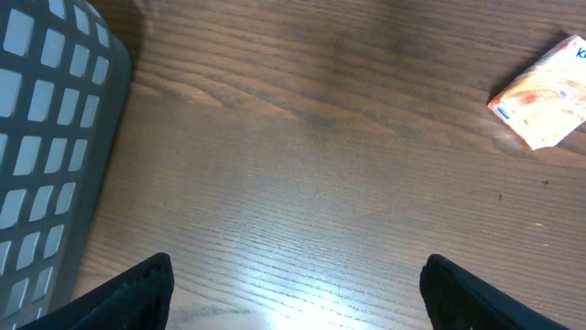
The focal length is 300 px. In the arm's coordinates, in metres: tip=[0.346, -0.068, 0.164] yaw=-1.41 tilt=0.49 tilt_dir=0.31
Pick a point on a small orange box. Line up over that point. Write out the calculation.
Small orange box: at (545, 92)
Going straight down, the gripper lands at: (309, 208)
Gap right in the picture ≈ 0.182 m
Gap up in the picture ≈ 0.096 m
Picture right, in the arm's axes = (cos(yaw), sin(yaw)) = (cos(-1.41), sin(-1.41)) = (0.160, -0.987)
Picture up, in the arm's axes = (-sin(yaw), cos(yaw)) = (0.987, 0.160)
Move = gap right × picture right + gap up × picture up = 0.182 × (0.160, -0.987) + 0.096 × (0.987, 0.160) = (0.124, -0.164) m
Target = tip + move = (0.346, -0.068) + (0.124, -0.164) = (0.470, -0.232) m
Distance to move = √(0.124² + (-0.164)²) = 0.206 m
Lined up before the move (within 0.02 m)? 0.206 ≥ 0.02, so no
